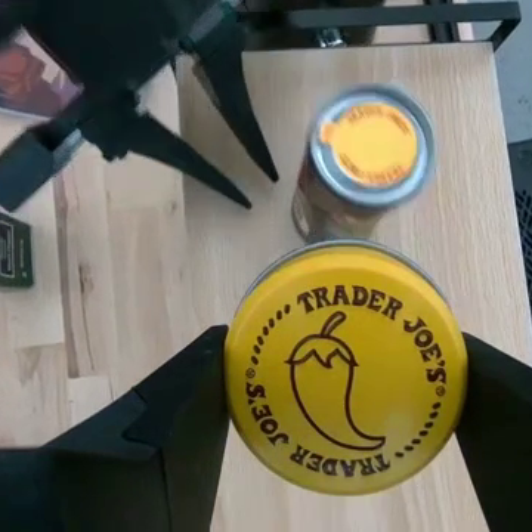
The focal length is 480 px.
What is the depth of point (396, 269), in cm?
8.5
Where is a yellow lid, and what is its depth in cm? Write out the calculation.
Location: (346, 356)
Endpoints: (345, 244), (345, 492)
Span in the image = 492 - 244 = 248 px
Actual span: about 4.9 cm
Depth = focal length * actual span / span in the image = 480 * 4.9 / 248 = 9.5 cm
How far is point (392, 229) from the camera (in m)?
0.28
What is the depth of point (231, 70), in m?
0.22
